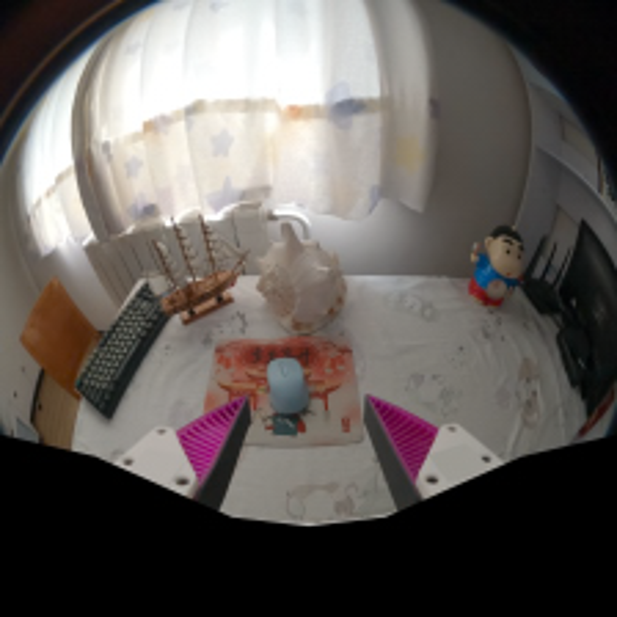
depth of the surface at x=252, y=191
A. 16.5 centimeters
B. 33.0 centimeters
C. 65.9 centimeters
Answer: C
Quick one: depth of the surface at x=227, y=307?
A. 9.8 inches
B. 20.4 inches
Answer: B
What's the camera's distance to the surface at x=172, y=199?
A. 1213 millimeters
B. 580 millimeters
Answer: B
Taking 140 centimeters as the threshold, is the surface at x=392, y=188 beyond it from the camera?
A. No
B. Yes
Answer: A
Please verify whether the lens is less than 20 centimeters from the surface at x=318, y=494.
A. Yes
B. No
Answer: B
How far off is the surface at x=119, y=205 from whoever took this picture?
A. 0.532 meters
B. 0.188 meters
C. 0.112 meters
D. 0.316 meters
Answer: A
